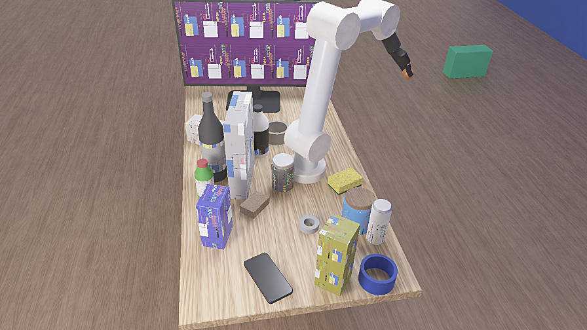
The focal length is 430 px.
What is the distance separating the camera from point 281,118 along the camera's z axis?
1.713 m

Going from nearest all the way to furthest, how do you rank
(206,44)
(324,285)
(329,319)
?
1. (324,285)
2. (206,44)
3. (329,319)

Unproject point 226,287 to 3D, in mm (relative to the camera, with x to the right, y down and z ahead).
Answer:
(-169, 309, 1089)

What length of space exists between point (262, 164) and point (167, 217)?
935 millimetres

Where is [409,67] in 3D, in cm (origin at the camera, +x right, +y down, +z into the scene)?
(41.8, -35.2, 155.6)

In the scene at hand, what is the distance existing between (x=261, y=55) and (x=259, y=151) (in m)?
0.418

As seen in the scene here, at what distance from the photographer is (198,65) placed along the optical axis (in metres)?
1.686

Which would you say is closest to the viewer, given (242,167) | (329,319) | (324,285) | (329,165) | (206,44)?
(324,285)

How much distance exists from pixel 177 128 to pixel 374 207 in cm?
198.4

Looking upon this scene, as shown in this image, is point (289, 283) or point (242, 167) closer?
point (289, 283)

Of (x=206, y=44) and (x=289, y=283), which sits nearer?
(x=289, y=283)

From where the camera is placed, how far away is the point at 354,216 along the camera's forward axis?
3.904 ft

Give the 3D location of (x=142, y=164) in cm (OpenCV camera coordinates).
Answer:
(-88.2, -0.2, 252.6)

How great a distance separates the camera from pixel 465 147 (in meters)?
2.748

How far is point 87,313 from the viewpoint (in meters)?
1.767

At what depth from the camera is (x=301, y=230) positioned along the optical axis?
1.247m

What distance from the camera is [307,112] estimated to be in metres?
1.295

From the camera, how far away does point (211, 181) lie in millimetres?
1299

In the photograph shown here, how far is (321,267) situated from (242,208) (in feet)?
1.121

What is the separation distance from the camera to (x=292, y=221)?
1275mm

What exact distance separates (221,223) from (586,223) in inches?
80.67

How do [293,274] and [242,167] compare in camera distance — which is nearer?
[293,274]

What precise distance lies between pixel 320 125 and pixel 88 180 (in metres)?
1.648
